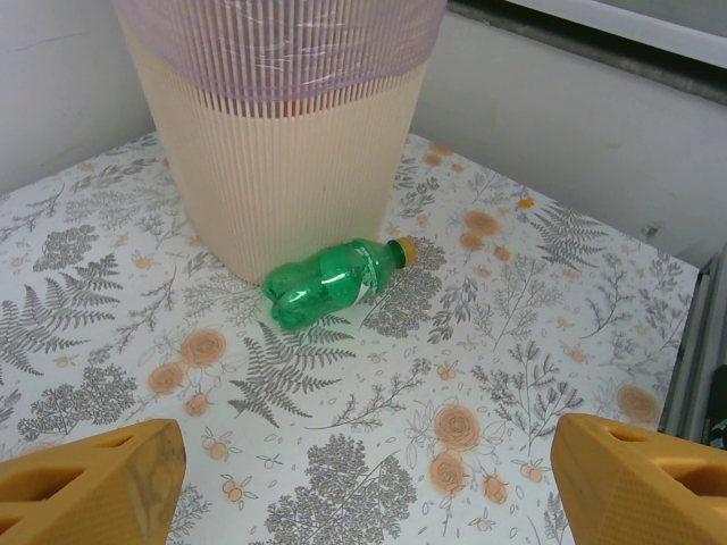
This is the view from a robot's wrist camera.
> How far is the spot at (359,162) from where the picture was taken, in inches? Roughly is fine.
16 in
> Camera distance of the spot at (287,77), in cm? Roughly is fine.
29 cm
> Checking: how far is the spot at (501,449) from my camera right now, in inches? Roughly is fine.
15 in
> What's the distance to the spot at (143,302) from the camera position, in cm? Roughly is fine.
44 cm
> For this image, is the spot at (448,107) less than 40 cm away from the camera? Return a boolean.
false
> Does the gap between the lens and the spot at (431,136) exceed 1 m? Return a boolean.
false
